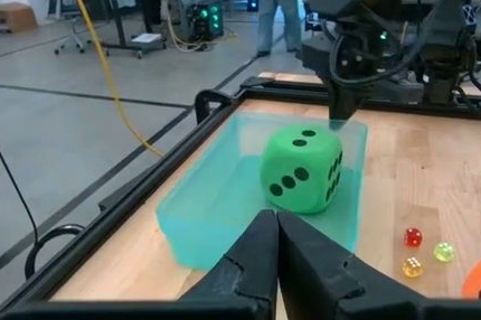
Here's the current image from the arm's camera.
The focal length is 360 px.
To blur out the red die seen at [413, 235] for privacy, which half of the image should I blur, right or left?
right

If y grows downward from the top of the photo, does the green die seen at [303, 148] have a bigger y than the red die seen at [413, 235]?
no

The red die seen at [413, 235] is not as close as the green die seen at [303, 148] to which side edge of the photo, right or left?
left

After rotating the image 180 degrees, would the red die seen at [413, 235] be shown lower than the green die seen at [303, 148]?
no

